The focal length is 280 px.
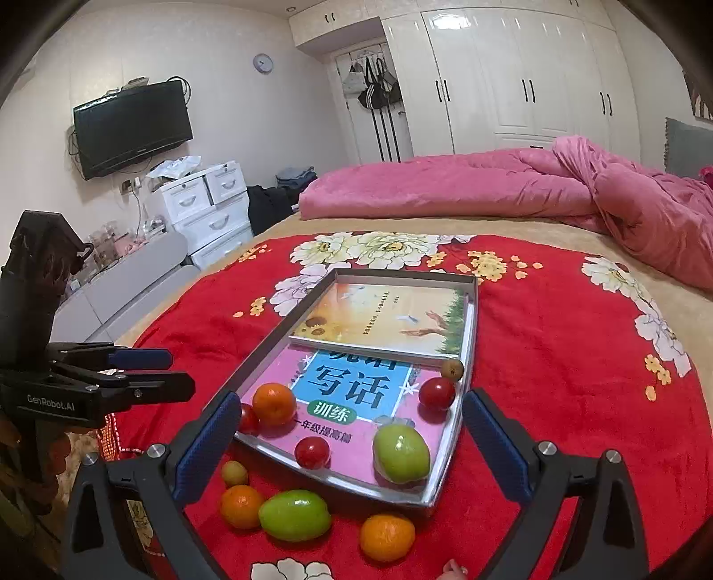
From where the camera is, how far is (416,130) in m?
2.15

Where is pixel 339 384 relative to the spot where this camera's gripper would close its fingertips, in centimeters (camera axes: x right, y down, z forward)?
(-1.6, 3.7, 14.6)

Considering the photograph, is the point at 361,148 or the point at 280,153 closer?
the point at 280,153

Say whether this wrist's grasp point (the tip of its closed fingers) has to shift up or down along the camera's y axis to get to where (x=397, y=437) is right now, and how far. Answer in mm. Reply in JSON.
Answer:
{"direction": "down", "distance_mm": 51}

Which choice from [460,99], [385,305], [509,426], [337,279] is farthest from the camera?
[460,99]

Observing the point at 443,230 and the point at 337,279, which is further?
the point at 443,230

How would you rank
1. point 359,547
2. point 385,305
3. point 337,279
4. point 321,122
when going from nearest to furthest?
point 359,547, point 385,305, point 337,279, point 321,122

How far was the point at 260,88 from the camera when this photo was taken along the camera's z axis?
1.75 m

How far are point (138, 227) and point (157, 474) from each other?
5.101 ft

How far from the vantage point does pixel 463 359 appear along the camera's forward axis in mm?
257

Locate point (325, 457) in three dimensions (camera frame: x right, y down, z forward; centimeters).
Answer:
(-2.2, 11.3, 19.2)

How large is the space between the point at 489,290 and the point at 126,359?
426 millimetres

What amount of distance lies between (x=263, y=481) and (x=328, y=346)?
168mm

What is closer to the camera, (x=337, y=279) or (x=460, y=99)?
(x=337, y=279)

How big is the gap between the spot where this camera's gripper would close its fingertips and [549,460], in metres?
0.09

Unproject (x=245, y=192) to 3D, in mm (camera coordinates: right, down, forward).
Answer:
(-683, -754, 1515)

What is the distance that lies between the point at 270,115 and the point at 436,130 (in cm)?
155.4

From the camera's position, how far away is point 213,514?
0.17 m

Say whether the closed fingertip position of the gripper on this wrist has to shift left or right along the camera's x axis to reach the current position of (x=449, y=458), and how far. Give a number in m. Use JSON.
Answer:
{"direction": "right", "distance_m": 0.064}

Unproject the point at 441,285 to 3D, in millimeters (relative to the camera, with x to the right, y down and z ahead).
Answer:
(125, -39, 375)

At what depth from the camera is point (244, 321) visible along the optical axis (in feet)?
1.30

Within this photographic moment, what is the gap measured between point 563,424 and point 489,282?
0.24 m

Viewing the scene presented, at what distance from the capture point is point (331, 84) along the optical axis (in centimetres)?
256.6

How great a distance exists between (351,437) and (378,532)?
0.308 feet

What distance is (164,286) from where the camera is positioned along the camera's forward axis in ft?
3.58

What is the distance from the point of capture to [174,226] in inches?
45.48

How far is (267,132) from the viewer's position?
197.3cm
